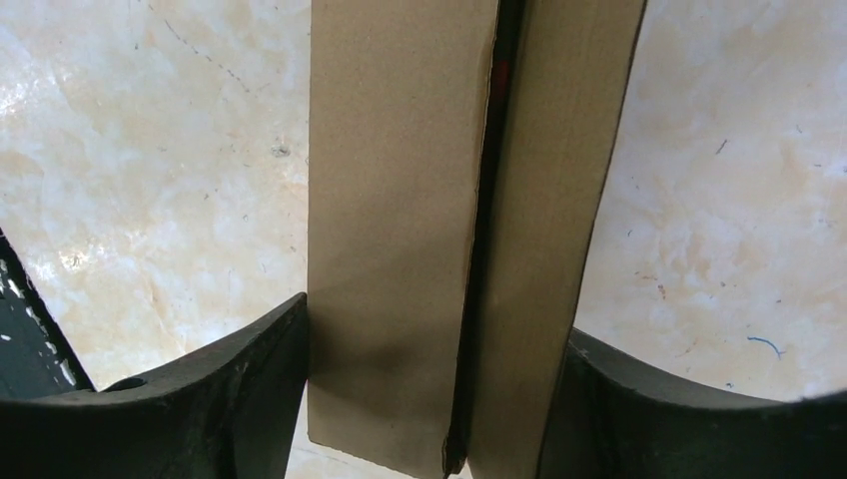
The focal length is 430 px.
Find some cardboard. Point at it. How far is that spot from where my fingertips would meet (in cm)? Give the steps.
Where the fingertips would meet: at (412, 302), depth ≈ 14.9 cm
Cardboard: at (401, 50), depth ≈ 9.7 cm
Forward = object depth − fingertip depth = 9.7 − 14.9 = -5.2 cm
Right of the fingertips ≈ -0.1 cm
Down from the fingertips ≈ -6.4 cm
Total distance = √(forward² + right² + down²) = √((-5.2)² + (-0.1)² + (-6.4)²) = 8.2 cm
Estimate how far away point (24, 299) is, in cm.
24.1
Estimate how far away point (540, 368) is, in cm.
9.8
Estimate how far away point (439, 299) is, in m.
0.109
